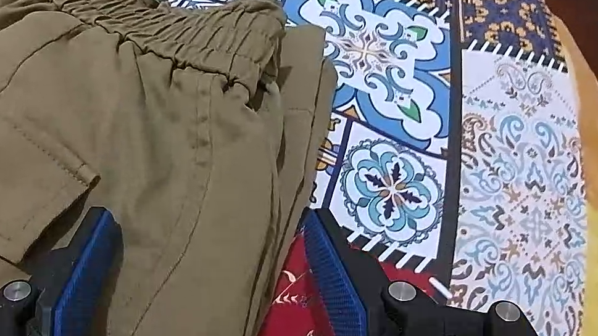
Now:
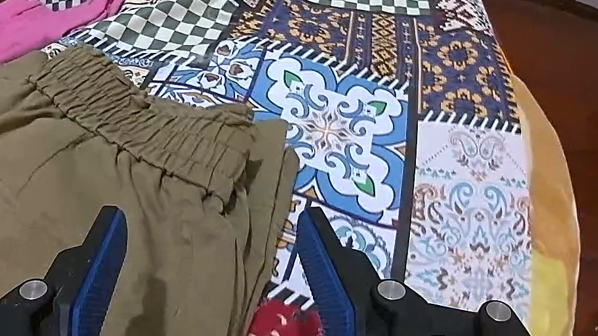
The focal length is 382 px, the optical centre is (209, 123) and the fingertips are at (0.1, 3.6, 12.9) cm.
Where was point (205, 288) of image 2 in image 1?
[229, 201]
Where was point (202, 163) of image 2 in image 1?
[220, 50]
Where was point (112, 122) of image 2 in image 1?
[114, 16]
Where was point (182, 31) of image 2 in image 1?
out of view
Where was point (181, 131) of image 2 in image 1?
[196, 23]
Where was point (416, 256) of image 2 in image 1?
[469, 190]
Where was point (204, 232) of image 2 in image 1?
[227, 128]
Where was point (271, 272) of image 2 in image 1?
[309, 197]
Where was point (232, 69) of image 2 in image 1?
out of view
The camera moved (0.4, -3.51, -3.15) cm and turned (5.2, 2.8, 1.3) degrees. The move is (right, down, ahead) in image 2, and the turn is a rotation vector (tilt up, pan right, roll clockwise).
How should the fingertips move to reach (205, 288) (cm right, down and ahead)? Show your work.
Same point in image 1: (229, 201)
Lens distortion: too large to triangulate
Depth ≈ 15.4 cm
Right of the camera ≈ -0.2 cm
Down from the camera ≈ 7.1 cm
From the fingertips = (right, down, depth) - fingertips = (-0.2, 7.1, 15.4) - (0.1, 3.6, 12.9) = (-0.3, 3.5, 2.5) cm
Between the fingers? no
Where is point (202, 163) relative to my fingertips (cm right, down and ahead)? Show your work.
Same point in image 1: (220, 50)
Lens distortion: small
With the camera's turn undone = (220, 50) rotated by (-5.2, -2.8, -1.3) degrees = (200, 85)
Disparity in y = 85 - 163 = -78 px
Pixels from centre = 85 - 123 = -38 px
Depth = (focal length * move down - pixels from centre * move ahead) / disparity = (382 * (-3.51) - (-38) * (-3.15)) / (-78) = (-1340.82 - 119.7) / (-78) = -1460.52 / (-78) = 18.7 cm
Right of the camera = (x - centre x) * depth / focal length = (202 - 209) * 18.7 / 382 = -0.3 cm
Down from the camera = (y - centre y) * depth / focal length = (163 - 123) * 18.7 / 382 = 2.0 cm
From the fingertips = (right, down, depth) - fingertips = (-0.3, 2.0, 18.7) - (0.1, 3.6, 12.9) = (-0.4, -1.6, 5.8) cm
Between the fingers? no
